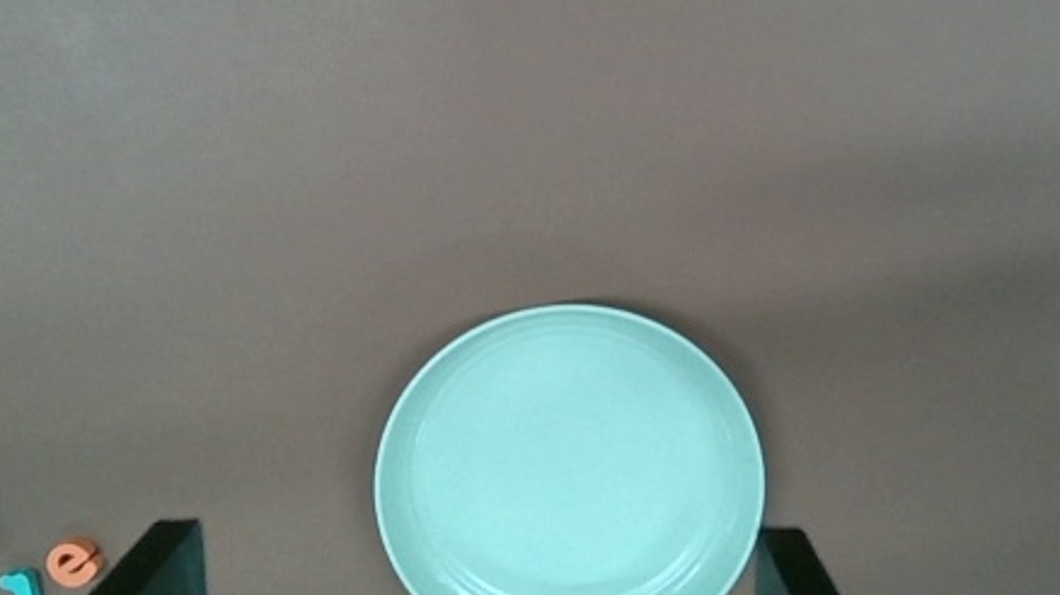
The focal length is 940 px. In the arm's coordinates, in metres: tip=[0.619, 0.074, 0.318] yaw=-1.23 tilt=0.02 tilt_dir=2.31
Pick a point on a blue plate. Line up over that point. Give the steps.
Blue plate: at (569, 487)
Spot straight below the gripper: (537, 245)
Gap right in the image ≈ 0.015 m
Gap up in the image ≈ -0.131 m
Image right, in the arm's axes = (cos(yaw), sin(yaw)) = (cos(-1.23), sin(-1.23)) = (0.334, -0.942)
Image up, in the arm's axes = (-sin(yaw), cos(yaw)) = (0.942, 0.334)
Move = gap right * image right + gap up * image up = 0.015 * (0.334, -0.942) + (-0.131) * (0.942, 0.334) = (-0.118, -0.058) m
Goal = tip + move = (0.619, 0.074) + (-0.118, -0.058) = (0.501, 0.016) m
Length of the move = sqrt((-0.118)^2 + (-0.058)^2) = 0.131 m
Lined up before moving (within 0.02 m)? 0.131 >= 0.02, so no
